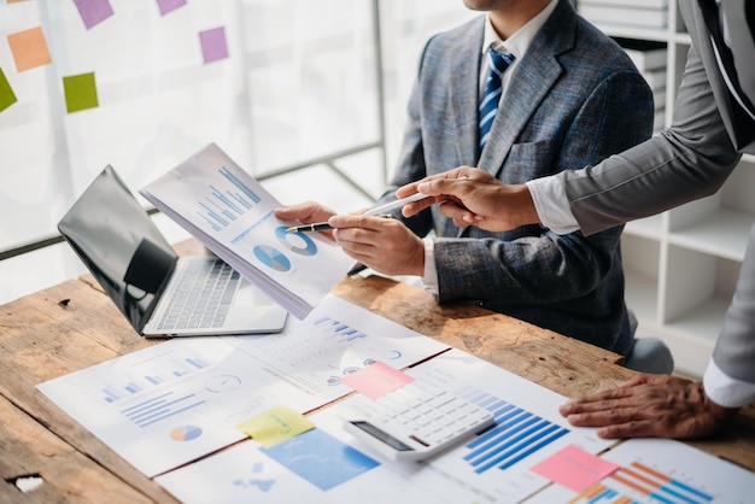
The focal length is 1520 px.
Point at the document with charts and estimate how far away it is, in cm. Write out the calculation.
Pixel: (229, 381)
Opposite edges: (77, 421), (443, 345)
Span in the image = √((443 - 77)² + (421 - 345)²) = 374 px
Physical span ≈ 40.3 cm
Distance = focal length · physical span / span in the image = 1520 · 40.3 / 374 = 163.8 cm
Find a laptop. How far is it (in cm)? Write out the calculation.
Pixel: (159, 271)
Opposite edges: (68, 211), (277, 332)
Span in the image = √((277 - 68)² + (332 - 211)²) = 241 px
Physical span ≈ 28.9 cm
Distance = focal length · physical span / span in the image = 1520 · 28.9 / 241 = 182.3 cm
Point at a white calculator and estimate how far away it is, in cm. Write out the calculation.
Pixel: (416, 421)
Opposite edges: (344, 427), (492, 415)
Span in the image = √((492 - 344)² + (427 - 415)²) = 148 px
Physical span ≈ 14.9 cm
Distance = focal length · physical span / span in the image = 1520 · 14.9 / 148 = 153.0 cm
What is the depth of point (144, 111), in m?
2.324
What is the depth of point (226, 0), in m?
2.394
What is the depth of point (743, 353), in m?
1.490
